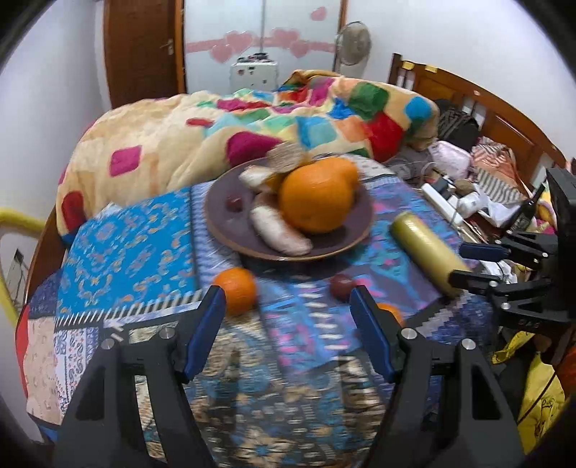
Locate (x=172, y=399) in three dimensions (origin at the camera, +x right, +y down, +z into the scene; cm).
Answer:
(-3.3, 4.7, 4.3)

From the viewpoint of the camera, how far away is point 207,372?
131mm

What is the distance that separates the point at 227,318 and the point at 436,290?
0.202 meters

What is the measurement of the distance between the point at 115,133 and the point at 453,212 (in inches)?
40.46

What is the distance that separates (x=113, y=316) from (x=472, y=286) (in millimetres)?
328

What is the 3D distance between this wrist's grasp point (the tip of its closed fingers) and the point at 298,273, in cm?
7.0

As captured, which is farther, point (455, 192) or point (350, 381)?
point (455, 192)

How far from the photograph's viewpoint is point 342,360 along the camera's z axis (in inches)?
5.57

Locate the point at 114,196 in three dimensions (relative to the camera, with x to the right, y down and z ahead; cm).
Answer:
(-40.5, -8.3, 39.3)

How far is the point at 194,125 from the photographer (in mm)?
502

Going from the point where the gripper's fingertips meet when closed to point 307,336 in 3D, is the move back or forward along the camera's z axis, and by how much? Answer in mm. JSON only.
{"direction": "forward", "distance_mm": 27}

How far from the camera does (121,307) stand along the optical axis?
0.158m

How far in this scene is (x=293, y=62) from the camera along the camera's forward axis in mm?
1624

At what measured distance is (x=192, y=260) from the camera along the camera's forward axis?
8.09 inches

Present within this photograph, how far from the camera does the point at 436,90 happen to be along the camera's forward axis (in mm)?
965

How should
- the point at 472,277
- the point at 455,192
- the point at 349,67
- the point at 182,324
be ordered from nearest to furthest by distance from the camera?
the point at 182,324 < the point at 472,277 < the point at 455,192 < the point at 349,67

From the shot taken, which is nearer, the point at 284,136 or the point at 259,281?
the point at 259,281

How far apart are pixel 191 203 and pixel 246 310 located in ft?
0.553

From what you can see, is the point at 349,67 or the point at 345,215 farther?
the point at 349,67

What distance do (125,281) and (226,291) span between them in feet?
0.410

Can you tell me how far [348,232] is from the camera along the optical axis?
8.75 inches

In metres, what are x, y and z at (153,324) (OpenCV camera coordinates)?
(-0.117, 0.080, 0.153)

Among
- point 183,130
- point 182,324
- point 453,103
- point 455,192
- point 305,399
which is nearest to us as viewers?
point 182,324

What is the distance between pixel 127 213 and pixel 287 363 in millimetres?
272

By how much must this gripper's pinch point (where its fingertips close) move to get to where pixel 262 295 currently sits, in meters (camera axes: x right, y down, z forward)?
(-0.022, 0.019, 0.052)

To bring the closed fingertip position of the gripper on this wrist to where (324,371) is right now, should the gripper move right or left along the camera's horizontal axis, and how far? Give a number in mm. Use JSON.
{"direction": "right", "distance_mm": 26}

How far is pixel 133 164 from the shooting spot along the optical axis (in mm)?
405
